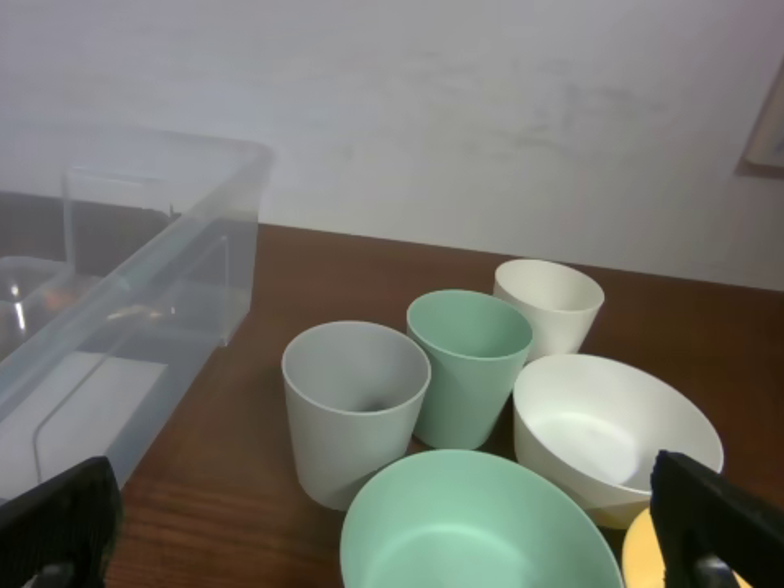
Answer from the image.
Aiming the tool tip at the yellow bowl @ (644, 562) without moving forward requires 4.7 in right and 5.3 in down.
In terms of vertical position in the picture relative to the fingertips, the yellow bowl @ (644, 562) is further down.
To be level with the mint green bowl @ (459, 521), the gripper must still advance 5.2 in.
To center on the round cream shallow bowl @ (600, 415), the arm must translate right.
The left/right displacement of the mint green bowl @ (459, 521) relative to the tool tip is 1.8 in right.
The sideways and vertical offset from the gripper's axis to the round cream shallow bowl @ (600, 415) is 6.2 in right and 6.3 in down.
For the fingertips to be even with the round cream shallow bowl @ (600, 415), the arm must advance 9.0 in.
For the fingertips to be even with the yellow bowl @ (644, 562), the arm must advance 3.6 in.
